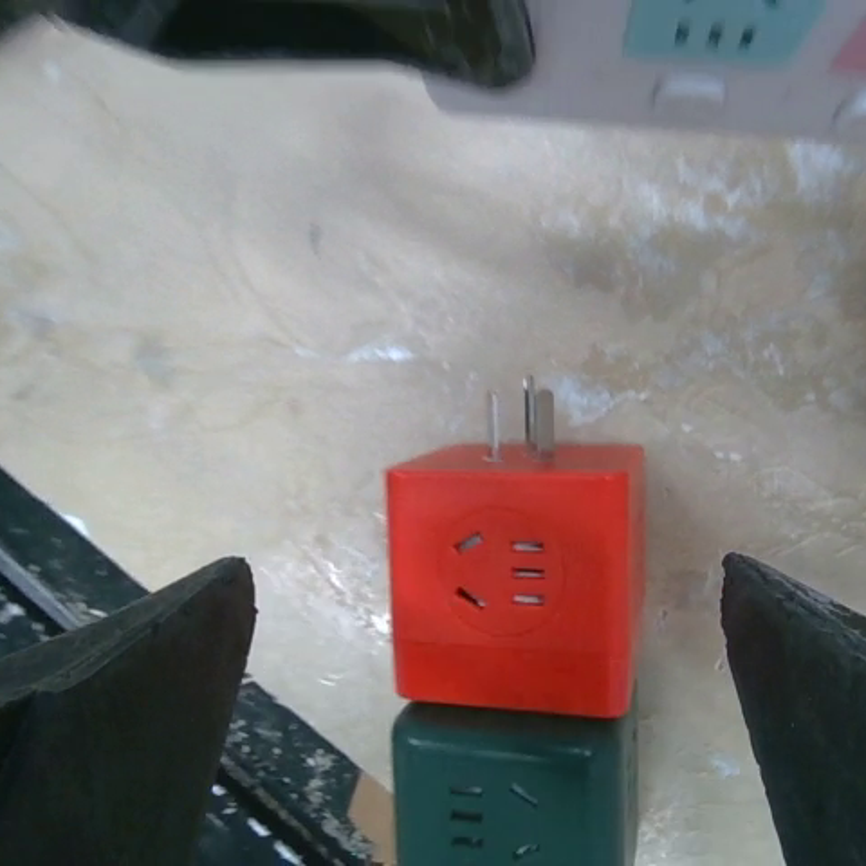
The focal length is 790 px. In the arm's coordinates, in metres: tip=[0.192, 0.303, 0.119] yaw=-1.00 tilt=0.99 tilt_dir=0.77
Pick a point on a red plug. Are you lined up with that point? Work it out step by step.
Red plug: pixel (515, 515)
Spot straight below the gripper: (531, 578)
Gap right in the picture ≈ -0.003 m
Gap up in the picture ≈ 0.015 m
Picture right, in the arm's axes = (cos(yaw), sin(yaw)) = (cos(-1.00), sin(-1.00)) = (0.540, -0.841)
Picture up, in the arm's axes = (-sin(yaw), cos(yaw)) = (0.841, 0.540)
Move = gap right × picture right + gap up × picture up = -0.003 × (0.540, -0.841) + 0.015 × (0.841, 0.540) = (0.011, 0.011) m
Goal = tip + move = (0.192, 0.303) + (0.011, 0.011) = (0.203, 0.314) m
Distance to move = √(0.011² + 0.011²) = 0.016 m
Lined up (within 0.02 m)? 0.016 < 0.02, so yes
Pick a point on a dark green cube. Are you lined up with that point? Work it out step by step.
Dark green cube: pixel (515, 780)
Spot straight below the gripper: (531, 578)
Gap right in the picture ≈ -0.006 m
Gap up in the picture ≈ -0.046 m
Picture right, in the arm's axes = (cos(yaw), sin(yaw)) = (cos(-1.00), sin(-1.00)) = (0.540, -0.841)
Picture up, in the arm's axes = (-sin(yaw), cos(yaw)) = (0.841, 0.540)
Move = gap right × picture right + gap up × picture up = -0.006 × (0.540, -0.841) + (-0.046) × (0.841, 0.540) = (-0.042, -0.020) m
Goal = tip + move = (0.192, 0.303) + (-0.042, -0.020) = (0.150, 0.283) m
Distance to move = √((-0.042)² + (-0.020)²) = 0.047 m
Lined up (within 0.02 m)? 0.047 ≥ 0.02, so no
